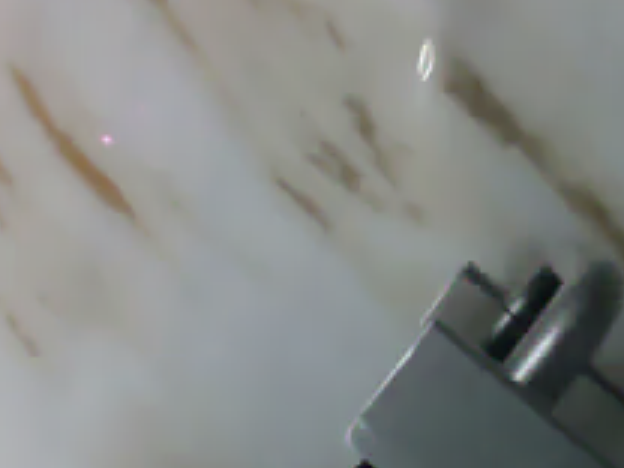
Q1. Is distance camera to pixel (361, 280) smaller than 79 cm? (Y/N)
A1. Y.

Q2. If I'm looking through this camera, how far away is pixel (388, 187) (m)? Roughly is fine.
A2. It's roughly 0.51 m from the lens.

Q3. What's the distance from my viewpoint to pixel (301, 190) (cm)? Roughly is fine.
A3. I'd say 52 cm.

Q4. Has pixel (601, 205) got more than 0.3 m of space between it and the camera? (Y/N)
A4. Y.

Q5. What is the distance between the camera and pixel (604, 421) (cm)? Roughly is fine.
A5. About 51 cm.

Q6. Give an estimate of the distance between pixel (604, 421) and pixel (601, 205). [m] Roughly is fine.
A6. Close to 0.08 m.

